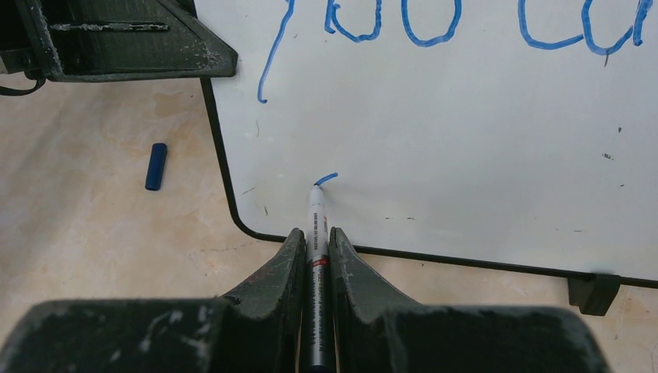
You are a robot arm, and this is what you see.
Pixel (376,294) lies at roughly 7.7 cm from the camera.
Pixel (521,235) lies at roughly 20.3 cm from the camera.
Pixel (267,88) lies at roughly 17.7 cm from the camera.
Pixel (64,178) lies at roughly 30.6 cm from the camera.
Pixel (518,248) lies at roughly 21.0 cm from the camera.
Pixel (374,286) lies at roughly 8.5 cm from the camera.
